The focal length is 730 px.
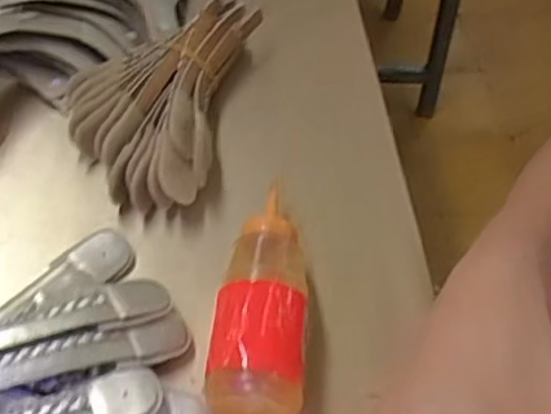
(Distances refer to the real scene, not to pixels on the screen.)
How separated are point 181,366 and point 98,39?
25.0 cm

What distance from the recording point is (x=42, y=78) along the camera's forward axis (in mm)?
501

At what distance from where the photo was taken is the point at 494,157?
57.51 inches

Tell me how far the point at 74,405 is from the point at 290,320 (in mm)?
118

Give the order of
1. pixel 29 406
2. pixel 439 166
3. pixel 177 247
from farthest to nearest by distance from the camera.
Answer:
1. pixel 439 166
2. pixel 177 247
3. pixel 29 406

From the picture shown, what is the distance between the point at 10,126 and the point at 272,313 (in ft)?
0.787

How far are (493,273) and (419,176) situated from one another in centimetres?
116.6

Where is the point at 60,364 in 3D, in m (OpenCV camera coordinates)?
(-0.112, 0.082, 0.376)

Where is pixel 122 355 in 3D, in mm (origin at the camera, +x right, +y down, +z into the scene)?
(-82, 79, 390)

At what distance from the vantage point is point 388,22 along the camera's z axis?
178.3 centimetres

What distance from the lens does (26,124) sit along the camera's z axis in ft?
1.611

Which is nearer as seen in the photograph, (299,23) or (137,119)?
(137,119)

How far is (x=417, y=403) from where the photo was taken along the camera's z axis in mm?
223

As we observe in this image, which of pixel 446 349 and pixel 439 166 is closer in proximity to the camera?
pixel 446 349

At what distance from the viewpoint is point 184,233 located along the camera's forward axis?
1.513ft

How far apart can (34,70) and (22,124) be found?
4.1 centimetres

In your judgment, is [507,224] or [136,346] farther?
[136,346]

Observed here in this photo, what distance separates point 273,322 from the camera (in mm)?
378

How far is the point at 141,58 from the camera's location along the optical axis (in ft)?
1.657

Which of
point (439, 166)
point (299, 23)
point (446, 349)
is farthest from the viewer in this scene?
point (439, 166)

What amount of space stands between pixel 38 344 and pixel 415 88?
1257 mm

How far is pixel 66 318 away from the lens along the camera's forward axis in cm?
38.7

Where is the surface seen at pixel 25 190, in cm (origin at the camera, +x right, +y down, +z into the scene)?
(-16.4, -1.0, 46.4)
